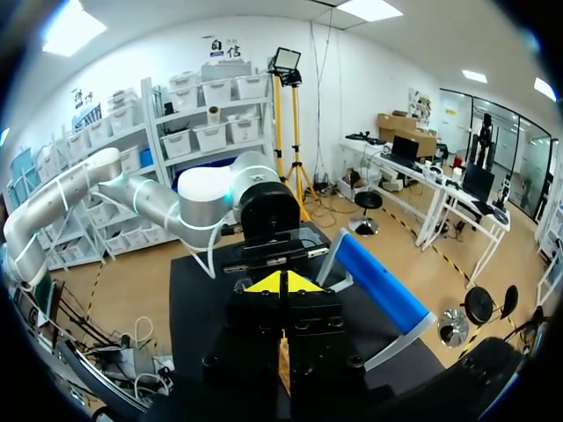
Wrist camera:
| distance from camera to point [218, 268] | 669 millimetres |
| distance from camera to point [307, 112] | 2288 millimetres |
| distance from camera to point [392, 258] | 1553 millimetres |
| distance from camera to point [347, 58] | 2063 millimetres |
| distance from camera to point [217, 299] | 547 millimetres |
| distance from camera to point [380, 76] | 2388 millimetres |
